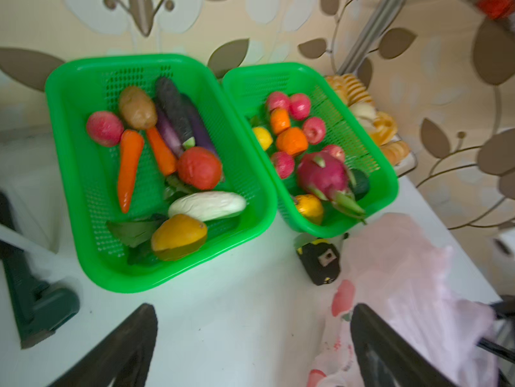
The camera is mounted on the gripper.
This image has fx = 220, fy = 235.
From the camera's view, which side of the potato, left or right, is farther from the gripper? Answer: left
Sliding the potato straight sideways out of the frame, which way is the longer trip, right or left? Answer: right
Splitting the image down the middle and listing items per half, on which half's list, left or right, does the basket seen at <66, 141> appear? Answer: left
